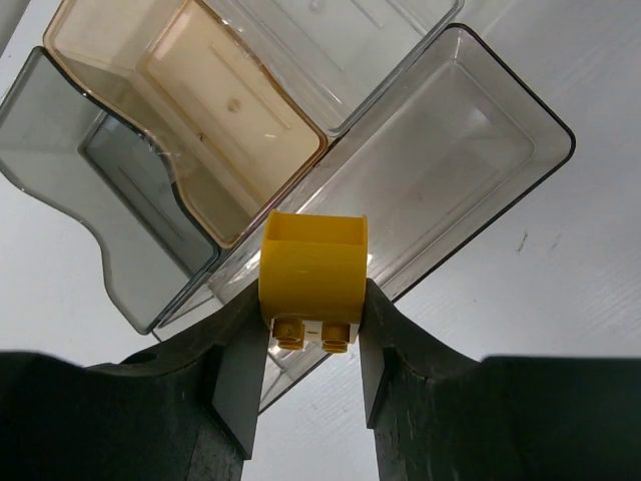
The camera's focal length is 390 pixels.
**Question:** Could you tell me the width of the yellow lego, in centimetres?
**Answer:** around 3.3 cm

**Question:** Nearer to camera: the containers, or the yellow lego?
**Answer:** the yellow lego

